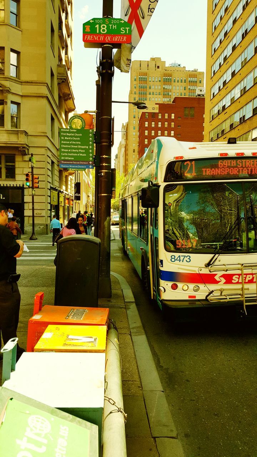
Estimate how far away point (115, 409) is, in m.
2.133
